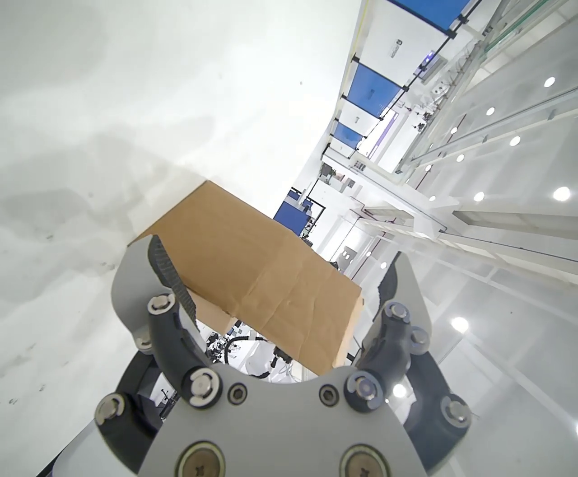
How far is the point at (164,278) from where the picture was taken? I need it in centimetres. About 8.0 cm from the camera.
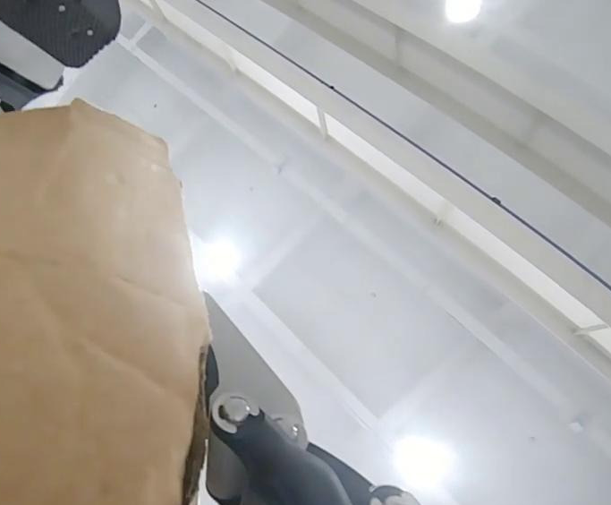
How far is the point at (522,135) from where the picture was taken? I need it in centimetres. About 580.1 cm from the camera.
